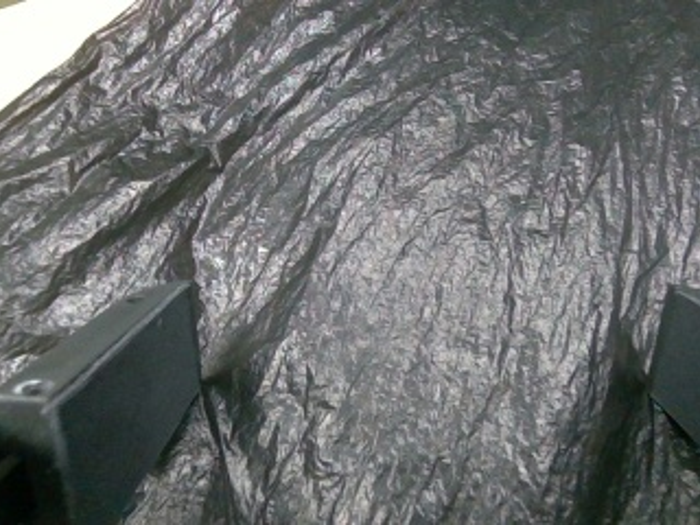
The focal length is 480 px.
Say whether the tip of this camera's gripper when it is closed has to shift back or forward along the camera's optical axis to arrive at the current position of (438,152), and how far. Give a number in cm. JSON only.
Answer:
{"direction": "forward", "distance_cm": 4.2}

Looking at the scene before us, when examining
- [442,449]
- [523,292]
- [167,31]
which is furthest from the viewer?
[167,31]

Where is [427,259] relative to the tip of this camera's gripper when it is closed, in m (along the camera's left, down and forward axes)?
(-0.007, -0.007, 0.019)

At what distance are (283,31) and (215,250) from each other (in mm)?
94

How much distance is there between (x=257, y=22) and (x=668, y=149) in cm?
14.1

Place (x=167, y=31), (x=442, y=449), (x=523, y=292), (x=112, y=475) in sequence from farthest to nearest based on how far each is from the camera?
(x=167, y=31) > (x=523, y=292) > (x=442, y=449) > (x=112, y=475)

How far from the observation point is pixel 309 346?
104 mm

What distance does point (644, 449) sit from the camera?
8.6 cm

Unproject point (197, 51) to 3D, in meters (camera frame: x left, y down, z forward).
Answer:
(0.051, -0.072, 0.164)

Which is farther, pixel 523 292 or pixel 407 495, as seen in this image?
pixel 523 292

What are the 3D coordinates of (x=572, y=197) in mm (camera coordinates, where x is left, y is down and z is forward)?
(-62, -18, 129)

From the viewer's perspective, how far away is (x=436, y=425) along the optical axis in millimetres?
92

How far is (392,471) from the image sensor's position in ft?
0.291

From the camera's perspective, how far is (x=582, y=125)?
0.503 feet

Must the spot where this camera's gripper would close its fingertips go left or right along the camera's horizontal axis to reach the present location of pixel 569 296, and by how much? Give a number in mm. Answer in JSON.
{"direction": "right", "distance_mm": 40}

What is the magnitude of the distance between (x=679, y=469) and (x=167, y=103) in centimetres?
16.7

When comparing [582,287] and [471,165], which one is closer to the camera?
[582,287]

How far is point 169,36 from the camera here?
6.46 inches

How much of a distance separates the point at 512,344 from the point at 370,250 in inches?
1.70

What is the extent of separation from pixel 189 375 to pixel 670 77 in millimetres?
181

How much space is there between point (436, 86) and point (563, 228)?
0.246 ft

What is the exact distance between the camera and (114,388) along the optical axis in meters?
0.067

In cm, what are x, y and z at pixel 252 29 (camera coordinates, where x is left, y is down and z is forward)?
(3.4, -8.2, 16.9)

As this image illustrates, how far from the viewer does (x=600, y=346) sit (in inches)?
3.72

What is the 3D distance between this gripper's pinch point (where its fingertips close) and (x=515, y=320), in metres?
0.030

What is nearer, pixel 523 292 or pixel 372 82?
pixel 523 292

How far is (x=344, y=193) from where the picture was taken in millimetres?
141
